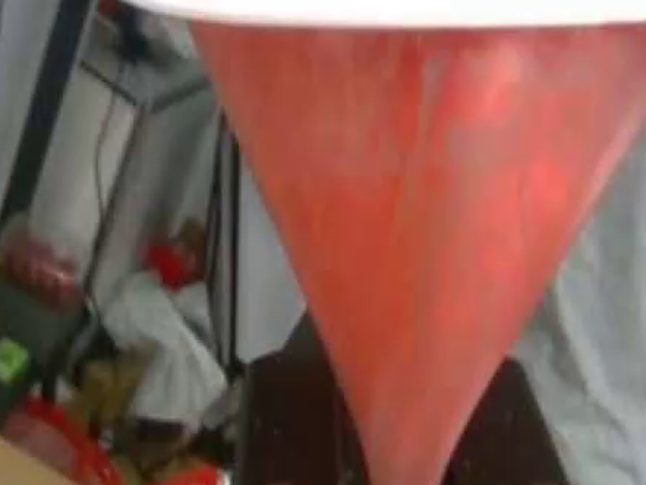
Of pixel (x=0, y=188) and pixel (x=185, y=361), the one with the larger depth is pixel (x=185, y=361).
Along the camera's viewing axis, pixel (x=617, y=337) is 0.8 m out.
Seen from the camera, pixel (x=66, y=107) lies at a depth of 1.6 m.
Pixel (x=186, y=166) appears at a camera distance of 2.7 m.
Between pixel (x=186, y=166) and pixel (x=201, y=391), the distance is 0.9 m.
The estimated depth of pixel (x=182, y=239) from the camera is 2.8 m.
